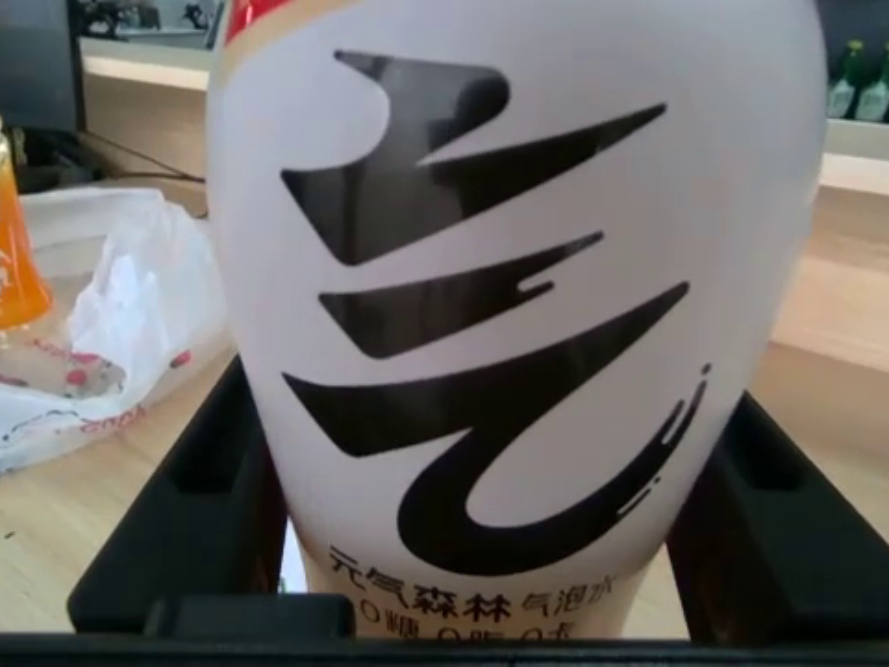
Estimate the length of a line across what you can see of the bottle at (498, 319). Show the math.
Actual size ≈ 6.3 cm
Opposite edges: (232, 319), (771, 319)
Size in the image = 771 − 232 = 539 px
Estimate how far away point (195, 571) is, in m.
0.068
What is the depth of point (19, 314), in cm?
45.3
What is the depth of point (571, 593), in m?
0.080
